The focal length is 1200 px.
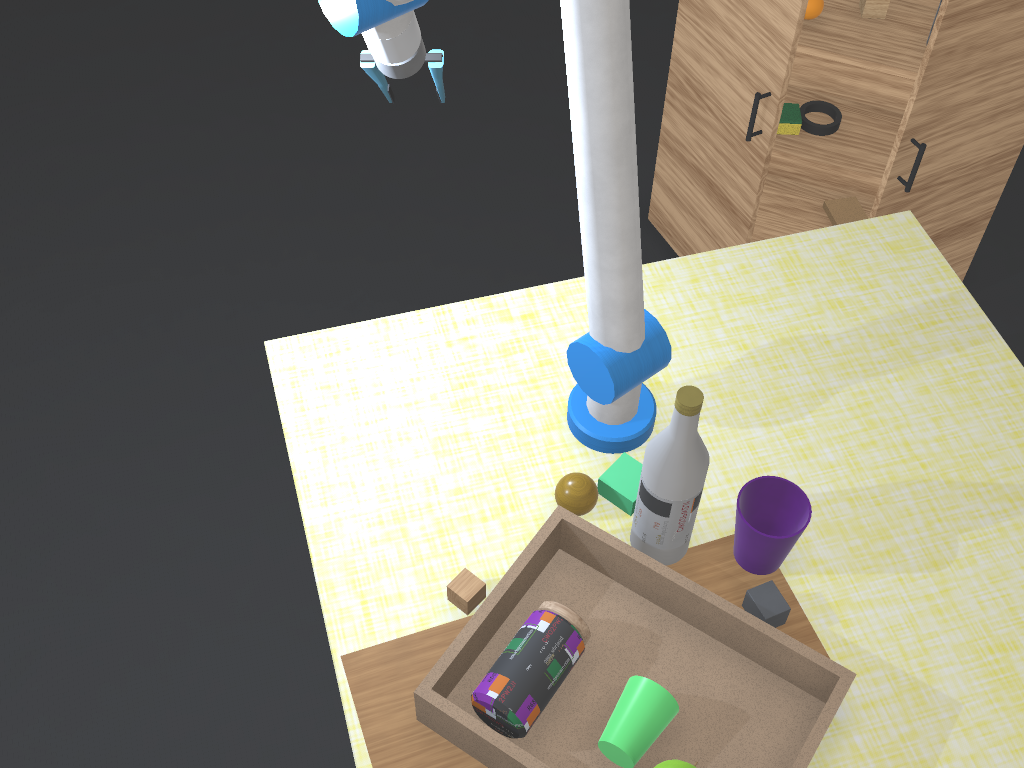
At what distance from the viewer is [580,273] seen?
289.0cm

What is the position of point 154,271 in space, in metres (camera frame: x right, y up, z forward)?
(-0.856, 0.269, 2.871)

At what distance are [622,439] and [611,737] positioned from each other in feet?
1.404

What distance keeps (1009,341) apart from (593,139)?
181.9 centimetres

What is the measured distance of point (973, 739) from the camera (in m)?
1.389

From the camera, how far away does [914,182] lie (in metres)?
2.374

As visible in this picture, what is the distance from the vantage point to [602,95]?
127.1cm

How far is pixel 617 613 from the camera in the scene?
58.22 inches

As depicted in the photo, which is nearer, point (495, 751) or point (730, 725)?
point (495, 751)

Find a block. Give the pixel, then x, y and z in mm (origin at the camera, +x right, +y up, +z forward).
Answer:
(621, 483), at (143, -130, 1565)

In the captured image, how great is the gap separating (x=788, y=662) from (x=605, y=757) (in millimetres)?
240

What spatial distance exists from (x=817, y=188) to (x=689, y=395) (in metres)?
1.920

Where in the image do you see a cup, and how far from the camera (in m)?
(637, 721), 1.328 m

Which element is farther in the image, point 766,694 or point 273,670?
point 273,670

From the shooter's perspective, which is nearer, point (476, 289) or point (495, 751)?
point (495, 751)

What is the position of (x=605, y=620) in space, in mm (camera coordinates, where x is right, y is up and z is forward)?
(115, -290, 1472)

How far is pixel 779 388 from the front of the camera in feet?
5.614

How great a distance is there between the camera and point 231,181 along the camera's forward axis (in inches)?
121.06

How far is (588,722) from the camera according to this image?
1390 millimetres
